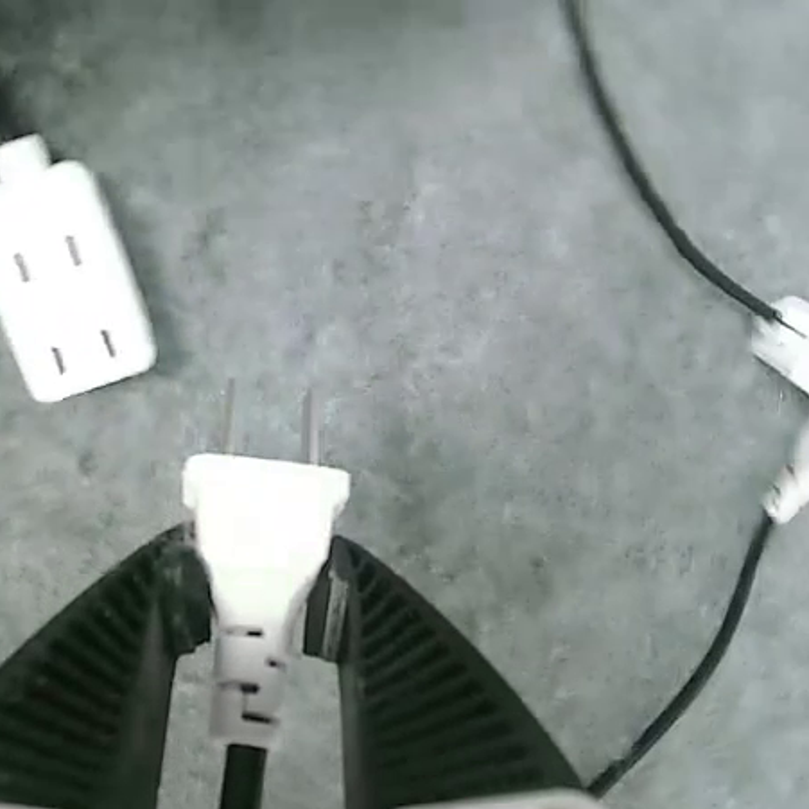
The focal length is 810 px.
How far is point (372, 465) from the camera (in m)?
0.230
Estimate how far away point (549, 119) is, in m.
0.207
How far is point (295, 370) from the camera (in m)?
0.218
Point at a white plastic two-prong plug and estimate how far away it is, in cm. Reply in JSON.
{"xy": [262, 512], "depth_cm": 12.0}
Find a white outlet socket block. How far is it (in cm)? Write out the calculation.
Location: (60, 287)
Edges: (5, 142), (100, 386)
Apparent span = sqrt((100 - 5)**2 + (386 - 142)**2) = 262 px
Real span ~ 5.8 cm
Depth = focal length * real span / apparent span = 810 * 5.8 / 262 = 17.9 cm
